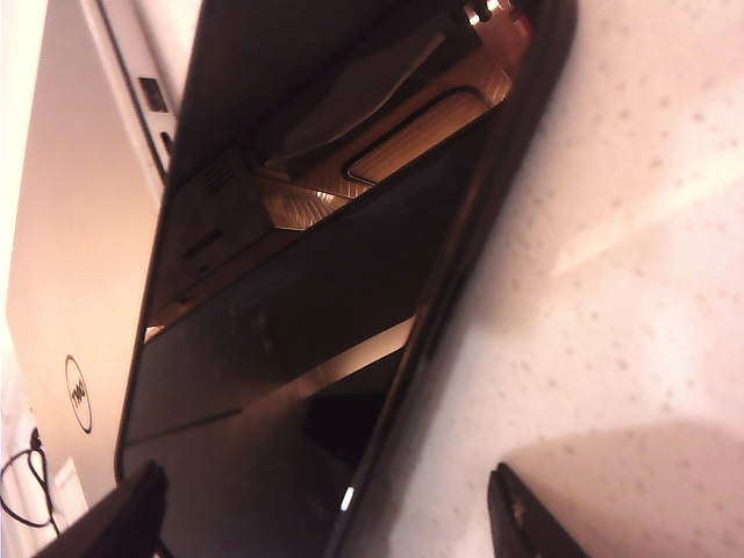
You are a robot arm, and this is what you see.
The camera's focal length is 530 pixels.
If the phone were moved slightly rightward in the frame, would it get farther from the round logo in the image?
yes
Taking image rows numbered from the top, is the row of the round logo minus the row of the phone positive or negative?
positive
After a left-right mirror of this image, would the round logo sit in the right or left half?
right
